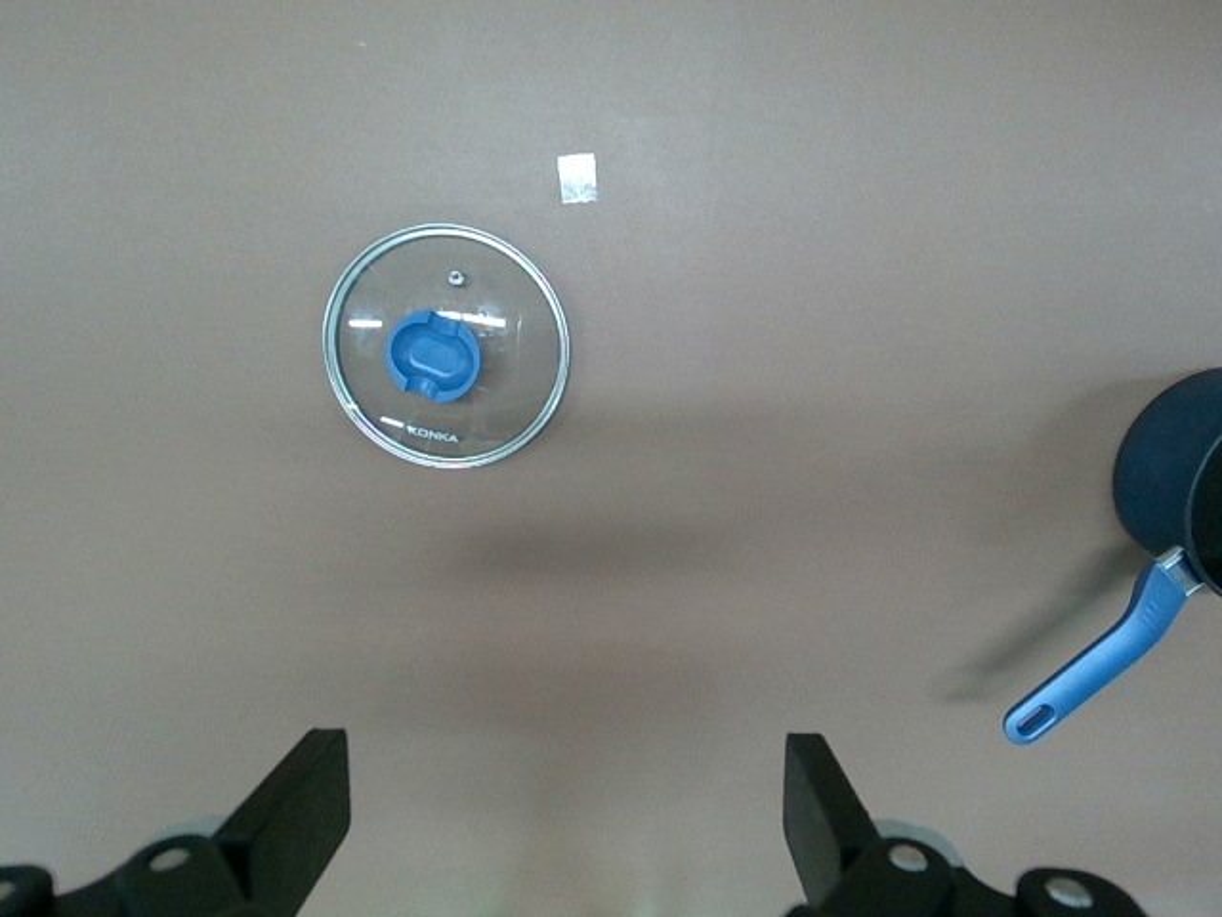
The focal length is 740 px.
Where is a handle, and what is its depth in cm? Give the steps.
Location: (1169, 581)
Edges: (1018, 744), (1188, 566)
Apparent size = √((1188 - 1018)² + (744 - 566)²) = 246 px
Physical size ≈ 17.4 cm
Depth = focal length × physical size / apparent size = 740 × 17.4 / 246 = 52.3 cm
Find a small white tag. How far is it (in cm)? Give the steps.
Location: (579, 170)
Edges: (575, 156), (580, 201)
Apparent size = √((580 - 575)² + (201 - 156)²) = 45 px
Physical size ≈ 3.0 cm
Depth = focal length × physical size / apparent size = 740 × 3.0 / 45 = 49.3 cm
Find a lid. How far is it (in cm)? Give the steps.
Location: (443, 329)
Edges: (325, 346), (568, 346)
Apparent size = 568 - 325 = 243 px
Physical size ≈ 17.1 cm
Depth = focal length × physical size / apparent size = 740 × 17.1 / 243 = 52.1 cm
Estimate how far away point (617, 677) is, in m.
0.602
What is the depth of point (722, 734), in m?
0.620
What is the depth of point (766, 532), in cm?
57.4
